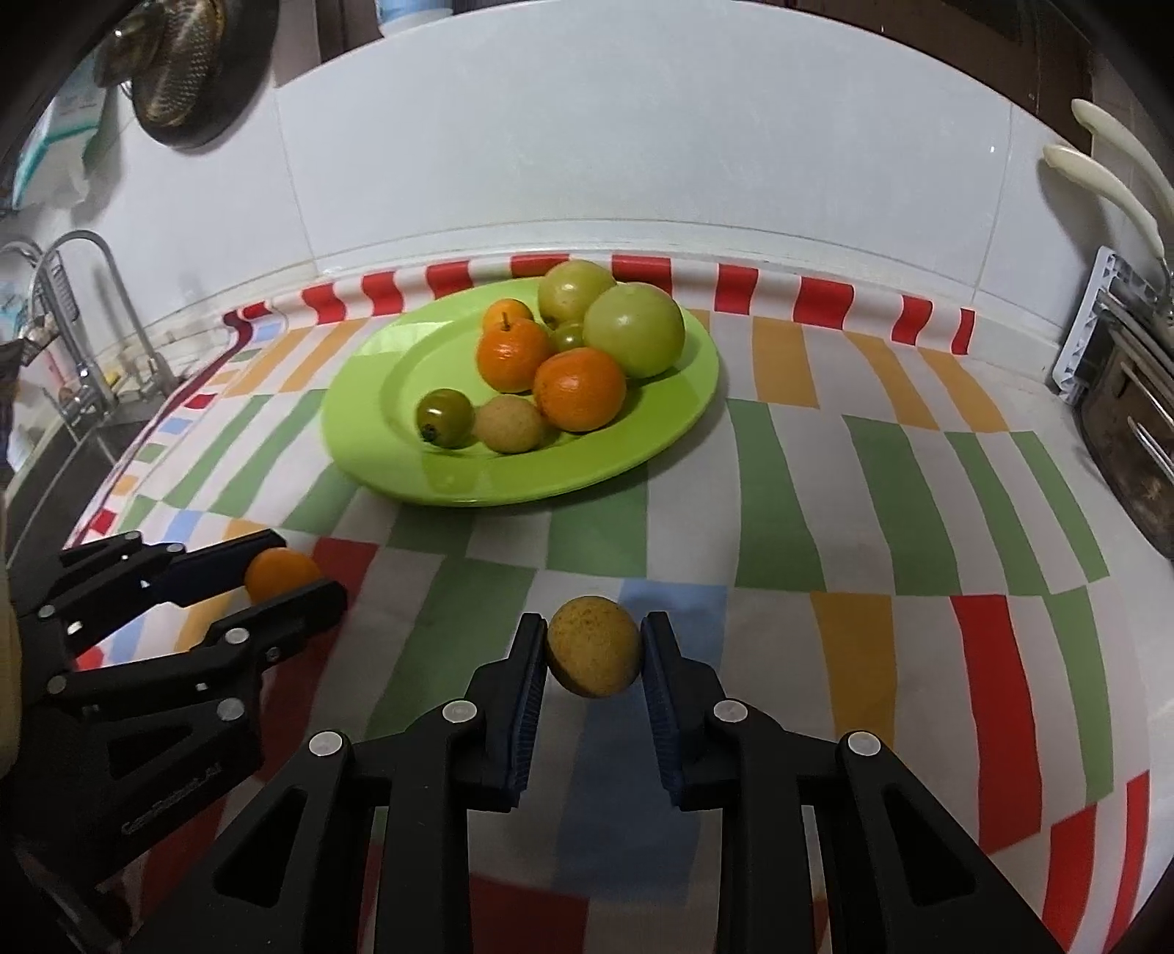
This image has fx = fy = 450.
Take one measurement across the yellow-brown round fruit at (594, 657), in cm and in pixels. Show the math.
Real span ≈ 2.6 cm
Edge pixels: (594, 595), (594, 698)
Span in the image = 698 - 595 = 103 px
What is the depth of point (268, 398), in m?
0.27
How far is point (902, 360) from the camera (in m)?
0.26
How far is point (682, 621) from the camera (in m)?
0.15
